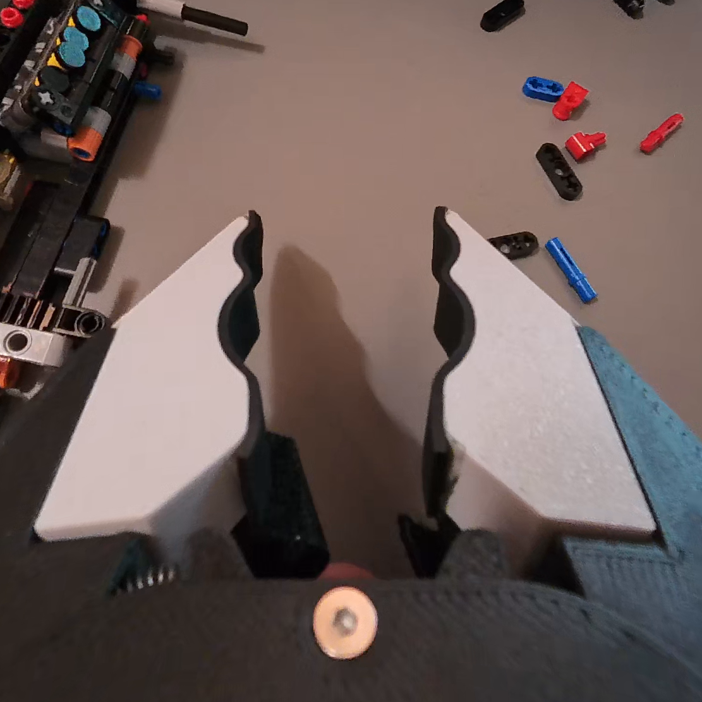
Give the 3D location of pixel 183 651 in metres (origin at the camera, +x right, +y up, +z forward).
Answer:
(-0.015, -0.027, 0.052)

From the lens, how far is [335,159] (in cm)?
17.4

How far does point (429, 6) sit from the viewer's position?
195 millimetres

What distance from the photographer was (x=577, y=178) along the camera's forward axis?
0.584 feet

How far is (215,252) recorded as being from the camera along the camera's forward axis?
111 millimetres

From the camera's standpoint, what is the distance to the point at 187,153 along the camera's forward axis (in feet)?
0.554

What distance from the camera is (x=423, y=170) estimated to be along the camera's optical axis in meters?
0.177

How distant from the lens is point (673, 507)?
0.222 feet

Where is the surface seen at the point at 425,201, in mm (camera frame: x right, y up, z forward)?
(27, 56, 175)

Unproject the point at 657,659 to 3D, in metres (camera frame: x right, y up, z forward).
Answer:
(0.028, -0.027, 0.053)

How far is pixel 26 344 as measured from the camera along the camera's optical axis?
13.8 centimetres

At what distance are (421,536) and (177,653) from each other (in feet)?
0.350

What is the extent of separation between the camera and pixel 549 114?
189 mm

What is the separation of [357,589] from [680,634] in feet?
0.109
